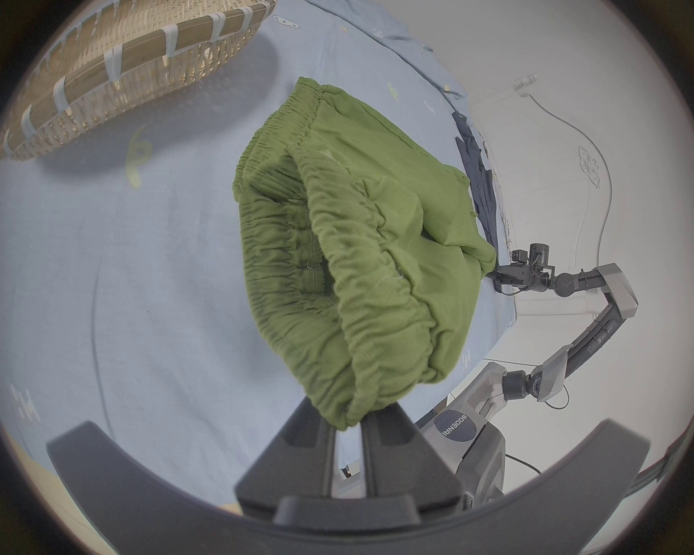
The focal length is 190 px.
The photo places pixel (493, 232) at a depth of 52 centimetres.
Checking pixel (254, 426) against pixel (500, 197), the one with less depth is pixel (254, 426).
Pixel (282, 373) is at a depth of 12 centimetres.
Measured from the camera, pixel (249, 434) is 10 centimetres away.
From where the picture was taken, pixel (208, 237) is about 10 centimetres away.
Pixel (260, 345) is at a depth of 12 centimetres.
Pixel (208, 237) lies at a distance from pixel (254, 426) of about 13 centimetres.
